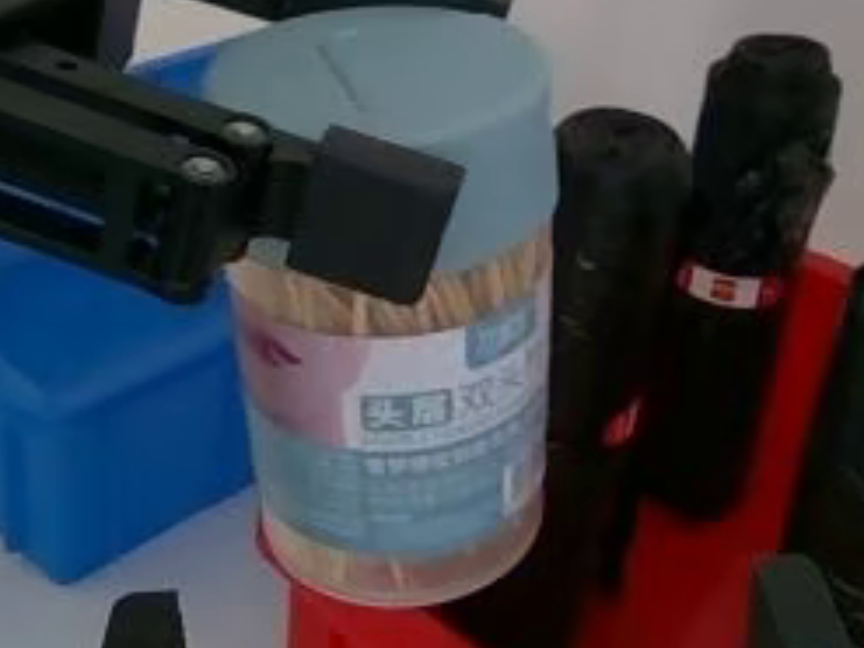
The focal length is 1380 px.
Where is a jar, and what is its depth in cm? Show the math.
Location: (397, 331)
Edge pixels: (241, 327), (550, 289)
Size in the image = sqrt((550 - 241)^2 + (327 - 289)^2) = 311 px
Actual size ≈ 4.4 cm
Distance = focal length * actual size / size in the image = 1380 * 4.4 / 311 = 19.5 cm
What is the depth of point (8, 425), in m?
0.379
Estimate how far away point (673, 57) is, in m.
0.617
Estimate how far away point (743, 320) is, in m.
0.420
